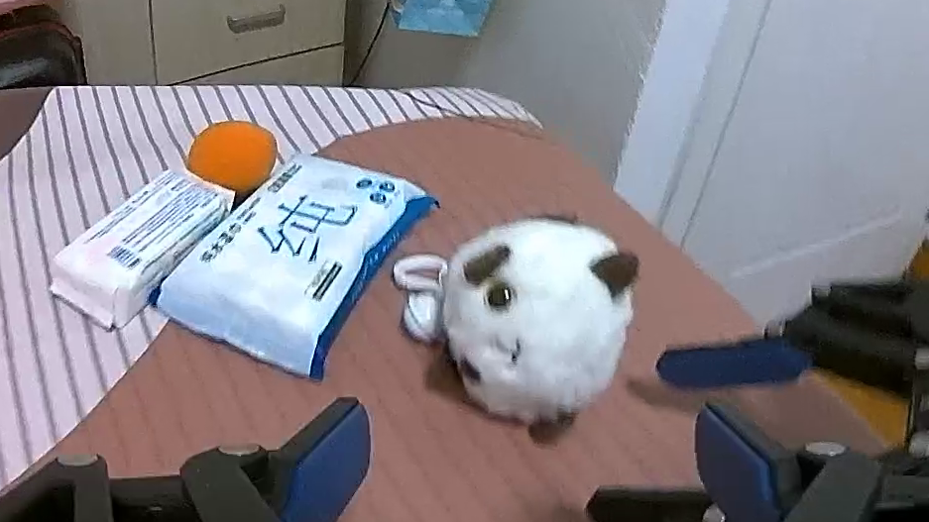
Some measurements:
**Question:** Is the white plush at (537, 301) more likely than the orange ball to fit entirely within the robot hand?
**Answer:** no

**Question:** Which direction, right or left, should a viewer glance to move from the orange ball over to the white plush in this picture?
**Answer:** right

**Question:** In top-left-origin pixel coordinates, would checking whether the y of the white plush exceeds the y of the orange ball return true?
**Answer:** yes

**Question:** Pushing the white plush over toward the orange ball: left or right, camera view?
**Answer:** left

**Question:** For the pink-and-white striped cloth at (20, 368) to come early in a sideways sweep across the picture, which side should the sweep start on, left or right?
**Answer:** left

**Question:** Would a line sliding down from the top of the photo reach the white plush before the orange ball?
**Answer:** no

